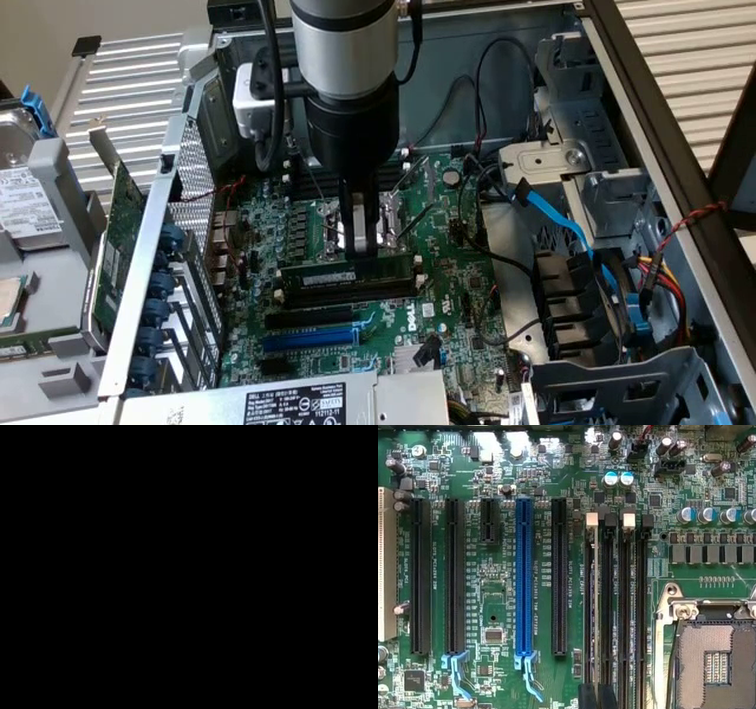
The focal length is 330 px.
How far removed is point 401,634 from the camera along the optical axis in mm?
195

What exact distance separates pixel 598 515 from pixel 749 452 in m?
0.101

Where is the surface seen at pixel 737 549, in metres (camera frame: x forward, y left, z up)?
(0.194, -0.102, 0.011)

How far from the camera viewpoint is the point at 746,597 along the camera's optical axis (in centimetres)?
19.7

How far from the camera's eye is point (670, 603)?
195 millimetres

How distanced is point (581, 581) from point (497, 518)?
0.062 meters

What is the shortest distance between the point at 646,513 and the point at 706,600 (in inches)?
2.52

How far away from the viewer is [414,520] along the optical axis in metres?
0.188

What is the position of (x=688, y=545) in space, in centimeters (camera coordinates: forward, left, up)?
(19.4, -7.2, 1.3)

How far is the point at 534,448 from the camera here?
19.8cm

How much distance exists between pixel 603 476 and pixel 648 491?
0.029 m

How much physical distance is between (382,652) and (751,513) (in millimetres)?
233

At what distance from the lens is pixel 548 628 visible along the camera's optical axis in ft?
0.643

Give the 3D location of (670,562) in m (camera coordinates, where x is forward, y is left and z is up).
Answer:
(0.196, -0.063, 0.002)

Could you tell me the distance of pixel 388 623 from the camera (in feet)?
0.606

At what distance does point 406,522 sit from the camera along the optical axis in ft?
0.640

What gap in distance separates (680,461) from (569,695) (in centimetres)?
15.3

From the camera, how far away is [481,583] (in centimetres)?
19.6
